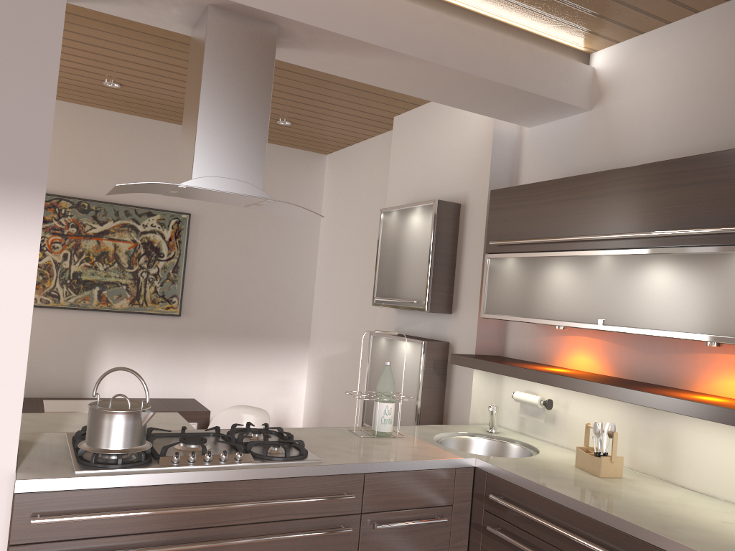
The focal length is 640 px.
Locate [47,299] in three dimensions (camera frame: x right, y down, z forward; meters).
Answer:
(-2.25, 0.17, 4.47)

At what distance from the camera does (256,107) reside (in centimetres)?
223

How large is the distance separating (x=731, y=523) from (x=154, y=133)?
4.36m

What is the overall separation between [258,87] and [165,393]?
3.28m

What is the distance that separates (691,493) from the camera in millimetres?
2253

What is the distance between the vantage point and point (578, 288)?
245 cm

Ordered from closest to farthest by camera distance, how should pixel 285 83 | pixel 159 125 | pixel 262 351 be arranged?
pixel 285 83 < pixel 159 125 < pixel 262 351

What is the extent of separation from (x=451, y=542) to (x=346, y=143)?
3.33 m

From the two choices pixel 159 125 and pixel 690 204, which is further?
pixel 159 125

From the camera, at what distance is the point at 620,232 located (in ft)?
7.53

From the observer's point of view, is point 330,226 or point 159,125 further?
point 330,226

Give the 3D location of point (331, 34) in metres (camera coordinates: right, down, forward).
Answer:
(-0.13, -0.87, 2.30)

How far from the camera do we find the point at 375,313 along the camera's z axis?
446 cm

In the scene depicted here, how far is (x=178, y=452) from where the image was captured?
2.02 meters

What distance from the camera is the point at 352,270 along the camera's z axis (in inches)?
191

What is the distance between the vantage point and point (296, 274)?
536 cm

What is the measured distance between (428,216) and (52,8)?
205 centimetres

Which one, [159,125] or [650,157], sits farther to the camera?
[159,125]

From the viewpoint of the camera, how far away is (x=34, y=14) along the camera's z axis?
6.01 ft

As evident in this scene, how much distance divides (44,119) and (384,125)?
283 centimetres

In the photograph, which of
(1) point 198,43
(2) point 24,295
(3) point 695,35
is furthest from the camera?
(3) point 695,35

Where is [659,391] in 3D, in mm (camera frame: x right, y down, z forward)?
(1013, 403, 2211)

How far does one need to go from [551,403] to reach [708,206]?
118 centimetres
